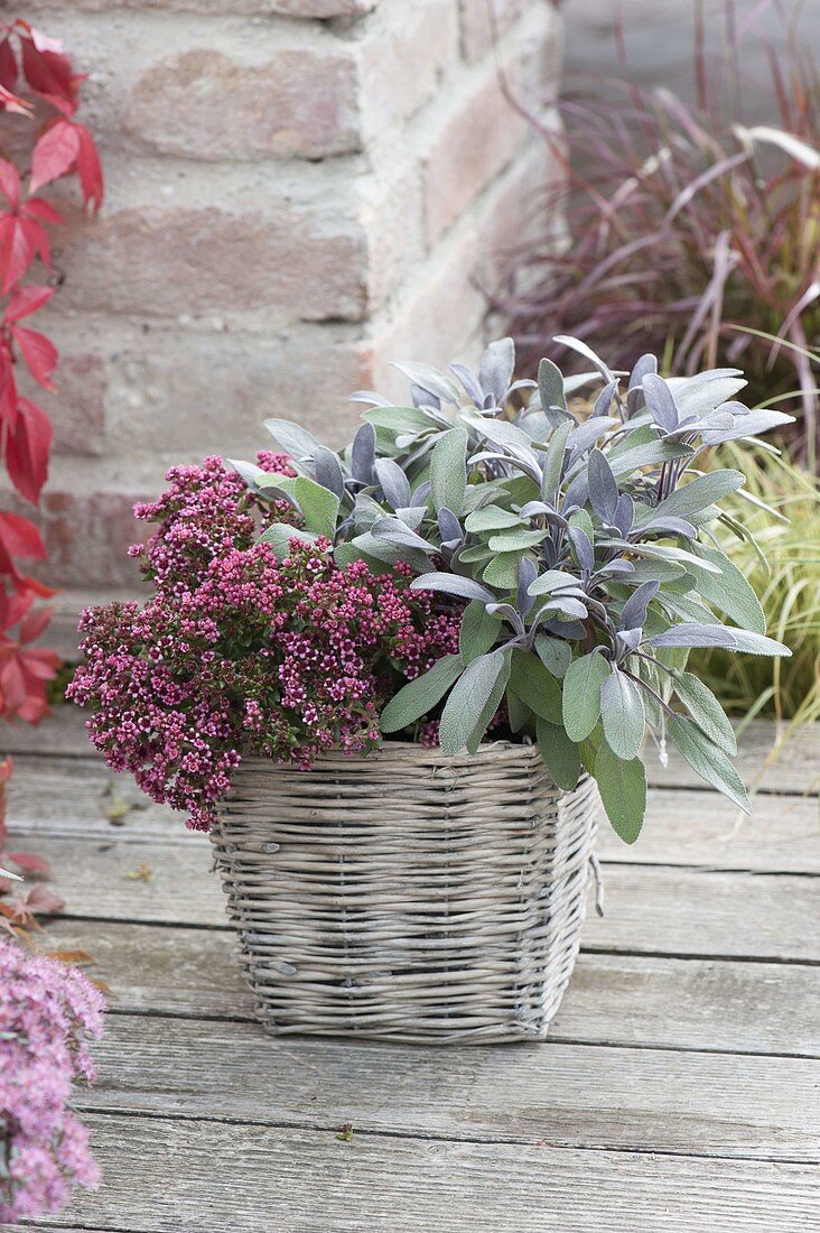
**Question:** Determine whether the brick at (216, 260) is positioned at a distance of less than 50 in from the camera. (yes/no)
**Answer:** No.

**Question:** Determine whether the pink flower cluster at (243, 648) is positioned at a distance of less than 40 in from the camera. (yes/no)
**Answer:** No.

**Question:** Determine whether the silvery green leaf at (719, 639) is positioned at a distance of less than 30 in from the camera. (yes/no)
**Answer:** No.

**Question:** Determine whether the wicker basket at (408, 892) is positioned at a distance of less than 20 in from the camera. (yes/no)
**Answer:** No.

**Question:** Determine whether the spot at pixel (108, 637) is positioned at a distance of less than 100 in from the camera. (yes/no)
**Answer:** Yes.

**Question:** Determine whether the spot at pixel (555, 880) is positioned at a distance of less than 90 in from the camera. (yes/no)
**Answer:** Yes.

